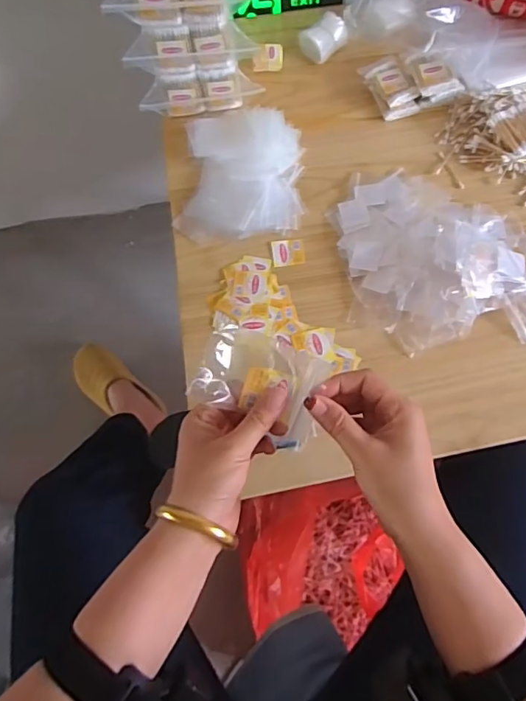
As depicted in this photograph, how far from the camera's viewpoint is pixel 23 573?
646mm

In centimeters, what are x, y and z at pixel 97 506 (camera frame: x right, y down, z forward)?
(-18.4, 16.9, 65.3)

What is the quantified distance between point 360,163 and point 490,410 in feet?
1.287

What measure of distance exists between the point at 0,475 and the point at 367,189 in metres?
0.892

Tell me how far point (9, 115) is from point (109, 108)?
0.960ft

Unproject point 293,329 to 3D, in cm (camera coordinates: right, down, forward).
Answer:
(4.3, -3.5, 65.1)

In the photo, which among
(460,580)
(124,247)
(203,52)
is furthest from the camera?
(124,247)

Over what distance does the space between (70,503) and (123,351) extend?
628 millimetres

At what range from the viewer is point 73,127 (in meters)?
1.456

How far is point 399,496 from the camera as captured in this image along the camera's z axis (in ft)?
1.201

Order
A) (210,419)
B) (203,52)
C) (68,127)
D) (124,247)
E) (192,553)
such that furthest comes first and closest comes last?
(68,127)
(124,247)
(203,52)
(210,419)
(192,553)

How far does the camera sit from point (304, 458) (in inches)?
23.69

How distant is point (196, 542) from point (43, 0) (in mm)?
1399

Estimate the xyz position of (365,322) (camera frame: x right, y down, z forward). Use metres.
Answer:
(0.133, -0.043, 0.641)

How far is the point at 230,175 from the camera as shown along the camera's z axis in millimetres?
702

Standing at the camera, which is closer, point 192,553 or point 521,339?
point 192,553

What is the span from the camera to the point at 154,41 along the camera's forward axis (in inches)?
25.69

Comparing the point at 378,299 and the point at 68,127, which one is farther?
the point at 68,127

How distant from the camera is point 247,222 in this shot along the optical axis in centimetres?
69.0

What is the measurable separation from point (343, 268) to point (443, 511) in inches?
14.64

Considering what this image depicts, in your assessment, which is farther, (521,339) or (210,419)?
(521,339)

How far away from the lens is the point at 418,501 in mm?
366

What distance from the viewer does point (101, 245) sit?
49.81 inches
